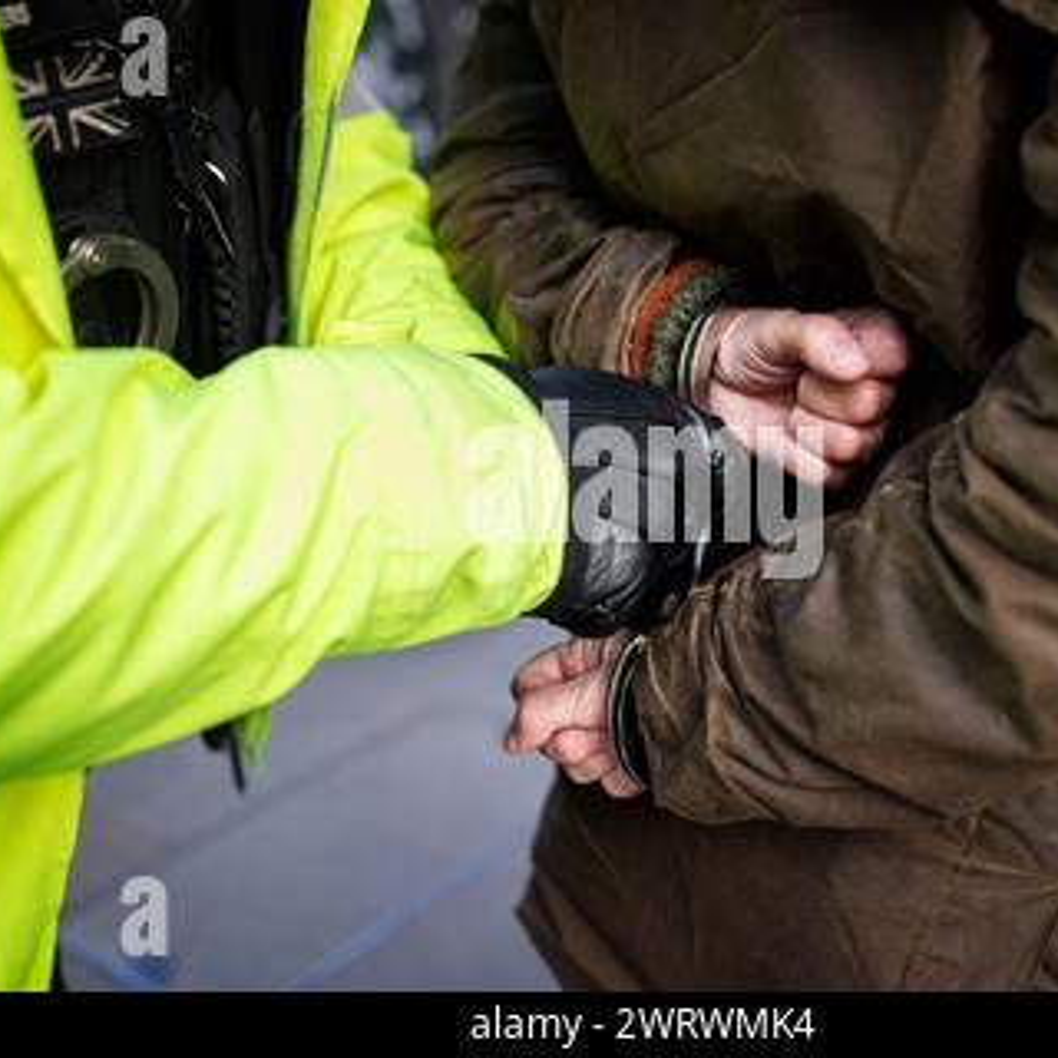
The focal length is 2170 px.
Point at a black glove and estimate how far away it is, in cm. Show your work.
Pixel: (636, 497)
Edges: (619, 375), (649, 626)
Size in the image = sqrt((649 - 619)^2 + (626 - 375)^2) = 253 px
True size: about 12.5 cm
Distance = focal length * true size / size in the image = 2170 * 12.5 / 253 = 107.2 cm
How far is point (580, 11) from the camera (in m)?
1.112
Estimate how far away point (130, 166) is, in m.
1.094
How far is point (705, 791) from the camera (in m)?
1.084
